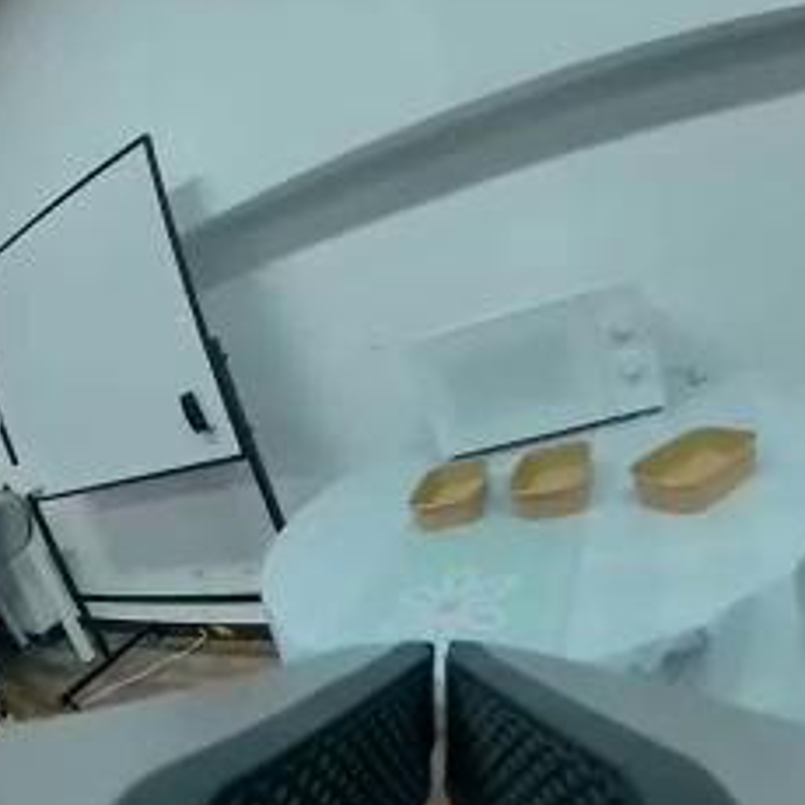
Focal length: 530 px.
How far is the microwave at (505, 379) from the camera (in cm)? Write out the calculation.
Physical size ≈ 46.1 cm
Endpoints: (420, 402), (657, 340)
Size in the image = √((657 - 420)² + (402 - 340)²) = 245 px
Depth = focal length · physical size / size in the image = 530 · 46.1 / 245 = 99.7 cm
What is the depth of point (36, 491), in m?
1.72
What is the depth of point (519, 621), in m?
0.51
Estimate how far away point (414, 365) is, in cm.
101.4
